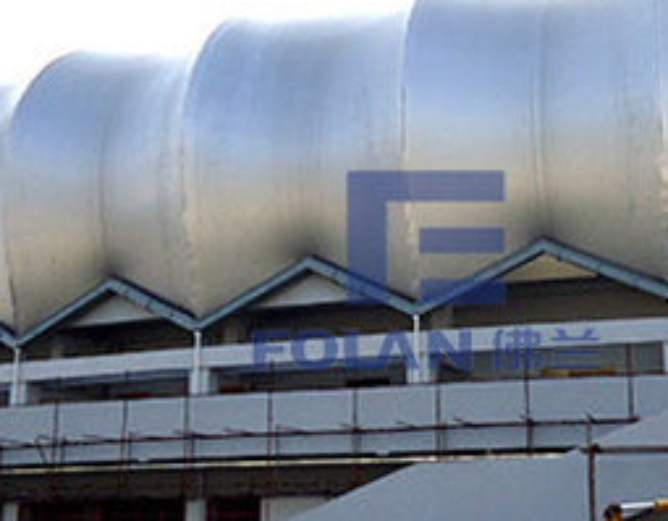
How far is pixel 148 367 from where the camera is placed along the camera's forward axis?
3089 cm

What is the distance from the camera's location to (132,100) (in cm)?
3323

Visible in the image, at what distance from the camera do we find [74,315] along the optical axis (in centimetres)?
3306

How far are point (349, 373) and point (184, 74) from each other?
29.5ft

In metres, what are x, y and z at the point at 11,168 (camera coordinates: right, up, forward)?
(-8.37, 2.40, 33.33)

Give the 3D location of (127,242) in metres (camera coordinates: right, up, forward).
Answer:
(-5.20, 0.47, 32.16)

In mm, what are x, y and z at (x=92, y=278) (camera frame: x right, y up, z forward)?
(-6186, -466, 32888)

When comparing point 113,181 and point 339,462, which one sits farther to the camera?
point 113,181

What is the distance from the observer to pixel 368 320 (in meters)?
31.7

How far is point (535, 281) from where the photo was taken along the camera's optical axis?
3000 centimetres

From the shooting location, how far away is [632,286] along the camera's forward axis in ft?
93.0

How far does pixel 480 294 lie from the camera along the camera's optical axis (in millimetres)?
29174

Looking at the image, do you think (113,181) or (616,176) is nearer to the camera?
(616,176)

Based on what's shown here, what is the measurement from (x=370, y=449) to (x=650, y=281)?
712 centimetres

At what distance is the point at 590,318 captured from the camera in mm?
30069

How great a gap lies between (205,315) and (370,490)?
42.3 feet

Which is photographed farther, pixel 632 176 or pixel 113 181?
pixel 113 181

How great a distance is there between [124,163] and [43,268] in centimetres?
356

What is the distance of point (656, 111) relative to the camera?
26.9 m

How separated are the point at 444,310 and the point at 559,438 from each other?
4631 millimetres

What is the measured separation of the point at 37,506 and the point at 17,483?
3.55ft
